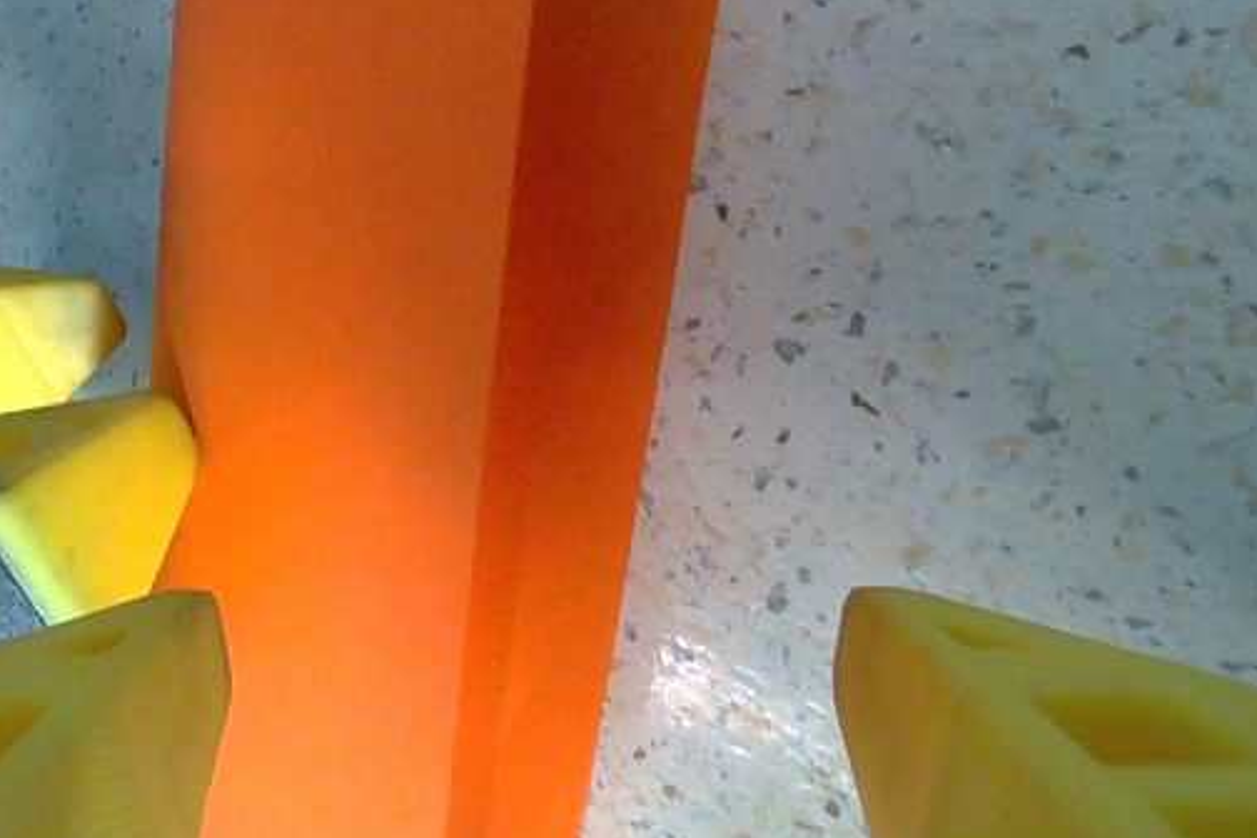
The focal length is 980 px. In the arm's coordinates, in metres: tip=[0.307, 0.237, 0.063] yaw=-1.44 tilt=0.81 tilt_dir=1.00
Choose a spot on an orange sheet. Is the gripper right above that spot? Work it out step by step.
Orange sheet: at (397, 402)
Spot straight below the gripper: (770, 533)
Gap right in the picture: about -0.045 m
Gap up in the picture: about 0.018 m
Picture right, in the arm's axes = (cos(yaw), sin(yaw)) = (cos(-1.44), sin(-1.44)) = (0.130, -0.991)
Picture up, in the arm's axes = (-sin(yaw), cos(yaw)) = (0.991, 0.130)
Move = gap right * picture right + gap up * picture up = -0.045 * (0.130, -0.991) + 0.018 * (0.991, 0.130) = (0.012, 0.047) m
Goal = tip + move = (0.307, 0.237) + (0.012, 0.047) = (0.319, 0.284) m
Length of the move = sqrt(0.012^2 + 0.047^2) = 0.049 m
Lined up (within 0.02 m)? 0.049 >= 0.02, so no
